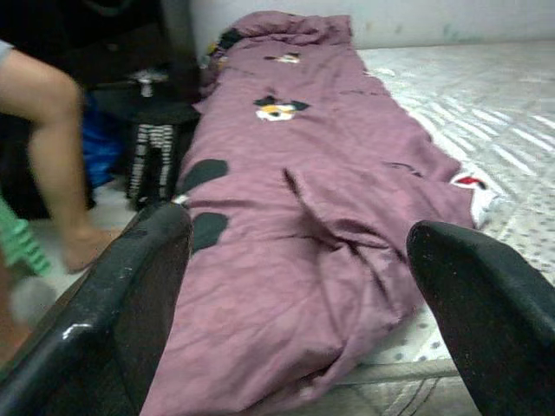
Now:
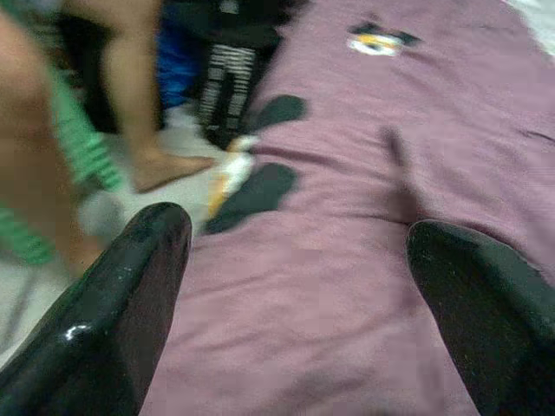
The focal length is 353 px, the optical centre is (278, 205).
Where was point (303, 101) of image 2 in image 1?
[223, 162]
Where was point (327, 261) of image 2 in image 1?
[256, 272]
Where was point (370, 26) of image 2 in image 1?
[270, 98]
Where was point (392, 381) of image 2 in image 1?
[308, 332]
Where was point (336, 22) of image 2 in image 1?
[242, 97]
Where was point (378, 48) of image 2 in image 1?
[277, 114]
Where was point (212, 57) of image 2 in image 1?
[138, 136]
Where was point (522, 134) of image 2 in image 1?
[387, 165]
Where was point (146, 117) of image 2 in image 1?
[76, 197]
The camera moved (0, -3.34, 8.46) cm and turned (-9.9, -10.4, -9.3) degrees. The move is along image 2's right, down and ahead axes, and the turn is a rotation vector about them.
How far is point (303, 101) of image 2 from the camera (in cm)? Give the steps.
In image 1: (223, 162)
Lens distortion: small
Without the rotation = (223, 162) rotated by (9.9, 10.4, 9.3) degrees = (299, 96)
Parallax in y = 96 - 101 = -5 px, too small to triangulate
Depth: about 46.4 cm
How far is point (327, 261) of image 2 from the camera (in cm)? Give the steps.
In image 1: (256, 272)
Lens distortion: small
Without the rotation = (256, 272) rotated by (9.9, 10.4, 9.3) degrees = (314, 211)
Parallax in y = 211 - 261 = -50 px
Pixels from centre = 211 - 205 = 6 px
Depth = (focal length * move down - pixels from centre * move ahead) / parallax = (353 * (-3.34) - 6 * 8.46) / (-50) = (-1179.02 - 50.76) / (-50) = -1229.78 / (-50) = 24.6 cm
